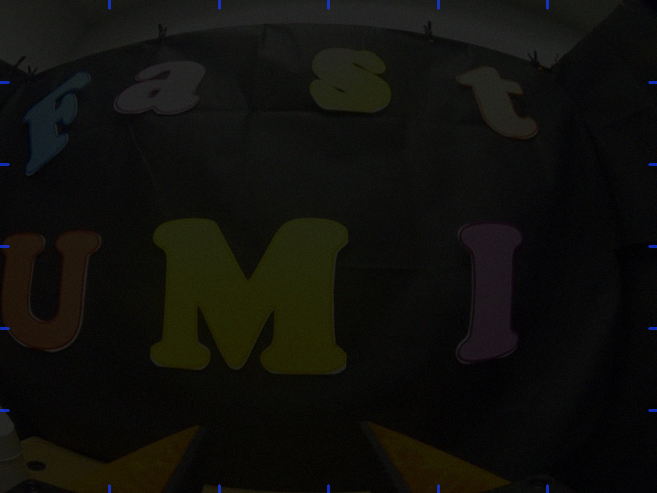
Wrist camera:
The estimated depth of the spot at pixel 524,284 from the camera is 59.9 centimeters.
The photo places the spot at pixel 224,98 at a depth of 66.9 centimeters.
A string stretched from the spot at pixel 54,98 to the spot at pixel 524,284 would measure 132.9 centimeters.
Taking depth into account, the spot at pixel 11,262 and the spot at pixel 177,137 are 52.9 centimeters apart.
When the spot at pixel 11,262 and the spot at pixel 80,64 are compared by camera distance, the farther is the spot at pixel 80,64.
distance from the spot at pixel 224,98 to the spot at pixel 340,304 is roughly 57.3 centimeters
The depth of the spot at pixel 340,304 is 55.4 centimeters.
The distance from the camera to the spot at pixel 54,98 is 62.7 centimeters.
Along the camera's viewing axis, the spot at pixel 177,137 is 62.3 centimeters out.
